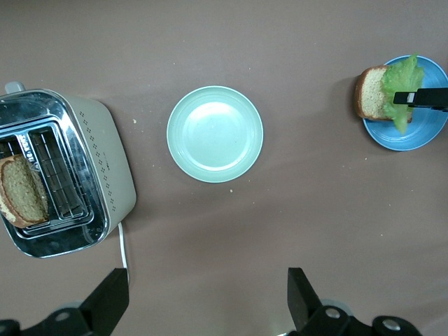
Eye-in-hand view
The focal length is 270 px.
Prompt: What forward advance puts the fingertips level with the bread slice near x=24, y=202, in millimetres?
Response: roughly 223mm

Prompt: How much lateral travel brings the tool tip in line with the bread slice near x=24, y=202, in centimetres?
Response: left 28.1cm

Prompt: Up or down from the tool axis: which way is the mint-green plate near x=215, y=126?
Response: up

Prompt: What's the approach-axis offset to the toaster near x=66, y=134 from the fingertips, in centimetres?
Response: roughly 23.5cm

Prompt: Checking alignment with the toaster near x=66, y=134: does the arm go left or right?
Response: left

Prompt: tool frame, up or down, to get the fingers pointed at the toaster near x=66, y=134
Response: up

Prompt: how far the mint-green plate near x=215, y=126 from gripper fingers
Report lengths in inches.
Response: roughly 17.3in

